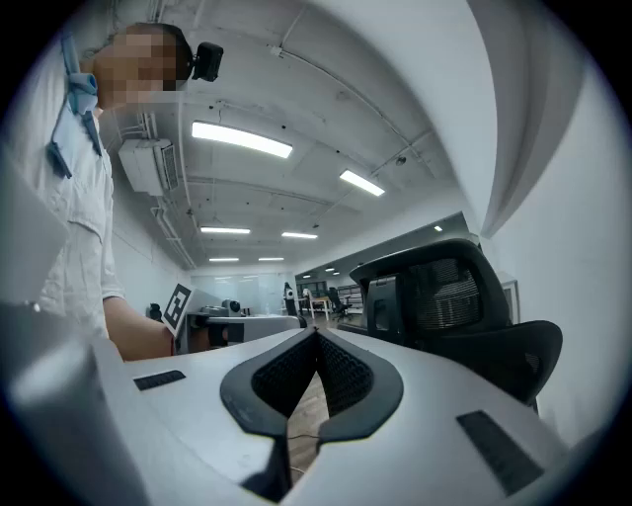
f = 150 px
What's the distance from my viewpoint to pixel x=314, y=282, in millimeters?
5663 mm from the camera.

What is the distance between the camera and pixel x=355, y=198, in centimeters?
Roughly 423.1 cm.

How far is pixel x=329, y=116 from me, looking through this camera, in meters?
About 1.955 m from the camera.

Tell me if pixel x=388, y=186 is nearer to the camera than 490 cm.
yep

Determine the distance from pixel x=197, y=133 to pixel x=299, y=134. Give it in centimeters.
About 165.0 cm apart.

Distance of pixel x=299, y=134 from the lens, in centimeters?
I'd estimate 223.5 cm.

